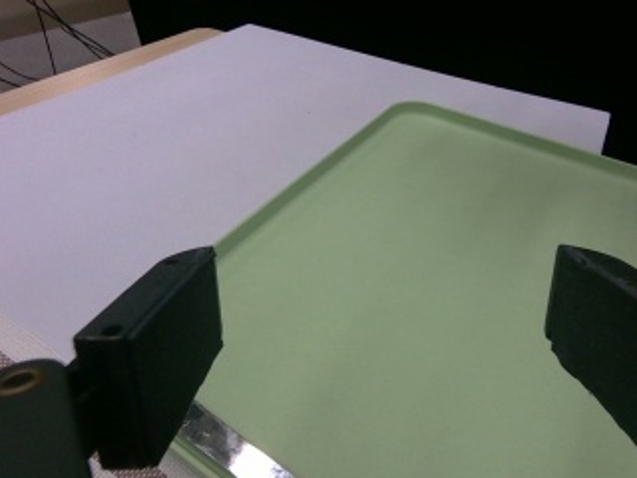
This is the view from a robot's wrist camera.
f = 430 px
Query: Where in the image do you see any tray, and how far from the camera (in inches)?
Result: (446, 247), 11.9 inches
